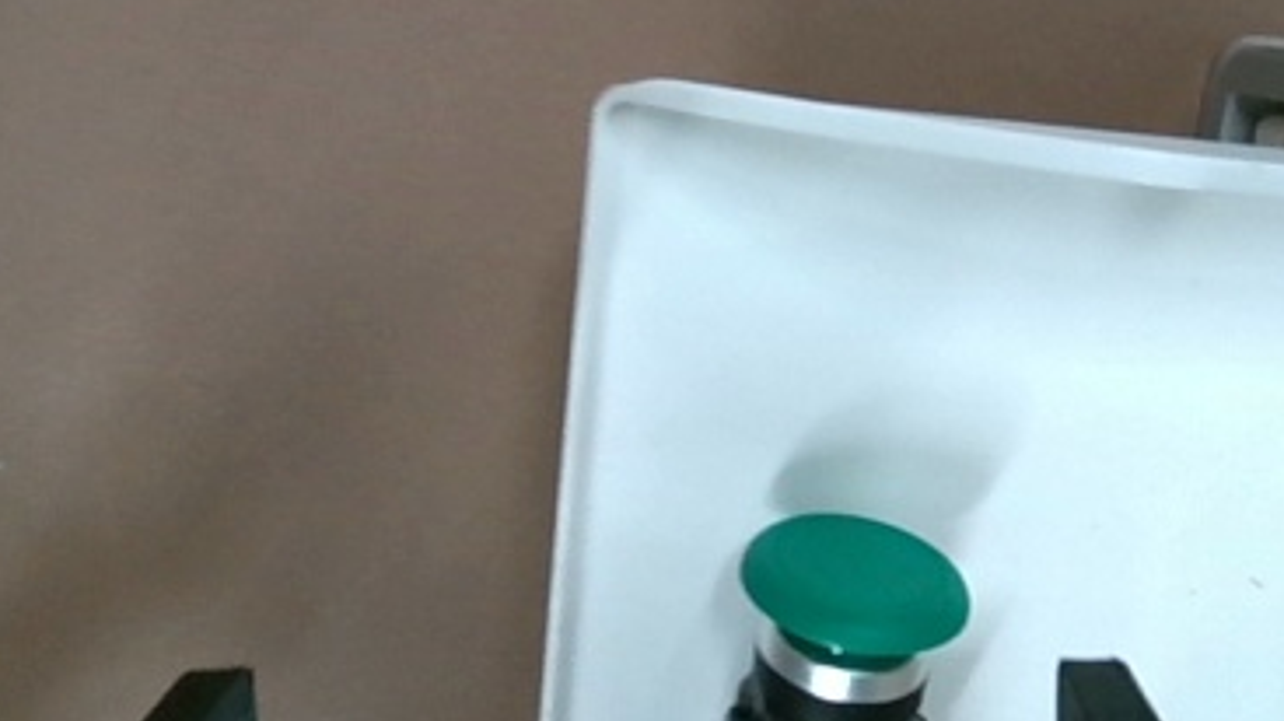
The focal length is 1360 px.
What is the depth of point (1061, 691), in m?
0.14
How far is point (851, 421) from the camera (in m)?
0.24
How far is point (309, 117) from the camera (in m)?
0.30
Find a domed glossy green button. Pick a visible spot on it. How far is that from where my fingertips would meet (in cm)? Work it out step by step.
Where the fingertips would meet: pixel (657, 687), depth ≈ 16.4 cm
Domed glossy green button: pixel (858, 589), depth ≈ 22.3 cm
Forward = object depth - fingertip depth = 22.3 - 16.4 = 5.9 cm
Right of the fingertips ≈ 2.9 cm
Down from the fingertips ≈ 0.5 cm
Total distance = √(forward² + right² + down²) = √(5.9² + 2.9² + 0.5²) = 6.6 cm
